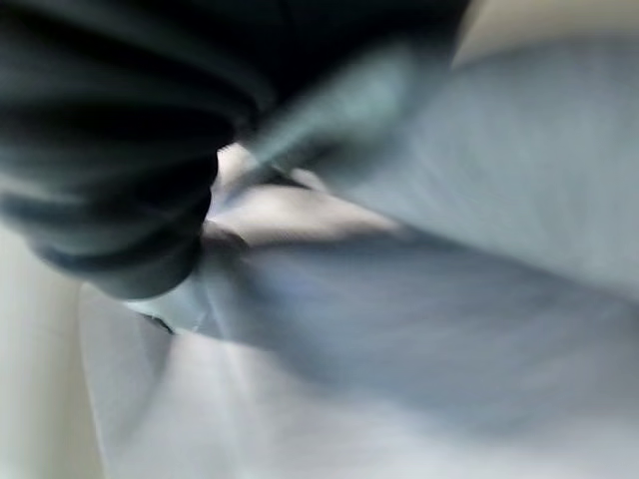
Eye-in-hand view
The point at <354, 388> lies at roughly 11.8 cm from the camera.
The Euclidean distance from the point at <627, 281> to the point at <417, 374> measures 6.8 cm.
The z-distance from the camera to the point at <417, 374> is 11.2 cm.
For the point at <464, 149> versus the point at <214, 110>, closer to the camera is the point at <214, 110>.
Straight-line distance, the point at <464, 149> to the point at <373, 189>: 2.8 cm.
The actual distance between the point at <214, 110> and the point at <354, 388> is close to 10.4 cm.
